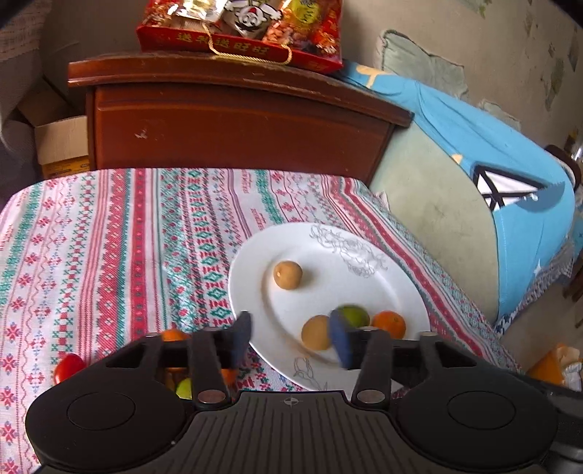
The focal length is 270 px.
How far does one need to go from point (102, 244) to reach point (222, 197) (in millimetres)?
158

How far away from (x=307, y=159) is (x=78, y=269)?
0.336 metres

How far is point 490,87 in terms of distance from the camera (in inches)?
31.44

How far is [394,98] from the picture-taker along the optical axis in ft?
1.361

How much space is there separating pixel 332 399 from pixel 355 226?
328 millimetres

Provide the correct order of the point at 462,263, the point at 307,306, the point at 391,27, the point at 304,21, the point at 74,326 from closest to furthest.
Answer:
the point at 74,326
the point at 307,306
the point at 462,263
the point at 304,21
the point at 391,27

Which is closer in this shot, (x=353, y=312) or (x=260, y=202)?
(x=353, y=312)

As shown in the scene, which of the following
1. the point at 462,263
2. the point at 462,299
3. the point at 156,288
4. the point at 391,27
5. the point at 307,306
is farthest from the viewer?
the point at 391,27

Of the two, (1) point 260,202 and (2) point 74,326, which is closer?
(2) point 74,326

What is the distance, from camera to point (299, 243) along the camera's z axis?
29.8 centimetres

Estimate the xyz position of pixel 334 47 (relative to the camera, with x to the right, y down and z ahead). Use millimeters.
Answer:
(82, -405, 425)

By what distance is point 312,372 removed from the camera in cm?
18.5

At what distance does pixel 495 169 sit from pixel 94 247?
47.8 cm

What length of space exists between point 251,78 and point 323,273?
0.770ft

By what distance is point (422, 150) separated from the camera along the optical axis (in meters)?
0.381

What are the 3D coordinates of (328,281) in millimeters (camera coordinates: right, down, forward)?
(36, 30, 274)

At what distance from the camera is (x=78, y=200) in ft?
0.797

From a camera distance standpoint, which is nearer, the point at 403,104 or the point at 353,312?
the point at 353,312

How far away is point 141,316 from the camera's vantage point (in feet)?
0.612

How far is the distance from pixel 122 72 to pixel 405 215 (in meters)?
0.454

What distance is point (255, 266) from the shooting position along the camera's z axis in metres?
0.251

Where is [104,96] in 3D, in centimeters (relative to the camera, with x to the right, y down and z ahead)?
(-21.4, -17.6, 21.5)

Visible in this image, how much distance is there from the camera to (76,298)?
171 millimetres
